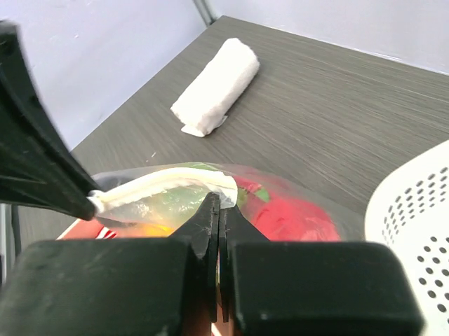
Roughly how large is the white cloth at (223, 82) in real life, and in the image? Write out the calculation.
Physical span: about 19.2 cm
Edge pixels: (183, 131), (250, 50)
Span in pixels = sqrt((250 - 183)^2 + (131 - 50)^2) = 105 px
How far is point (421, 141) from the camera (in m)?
0.327
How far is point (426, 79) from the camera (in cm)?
36.7
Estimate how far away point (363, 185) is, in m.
0.331
